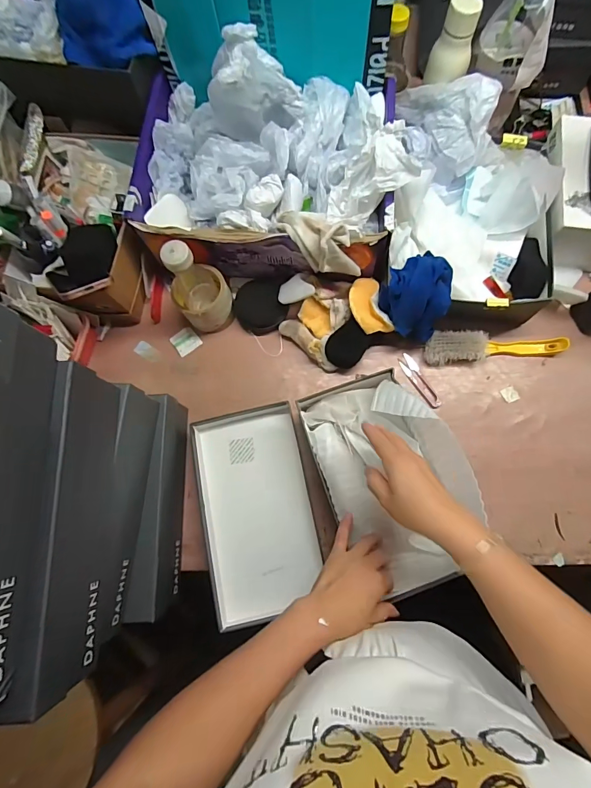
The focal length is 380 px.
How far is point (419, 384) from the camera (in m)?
0.654
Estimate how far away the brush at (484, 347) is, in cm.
65.6
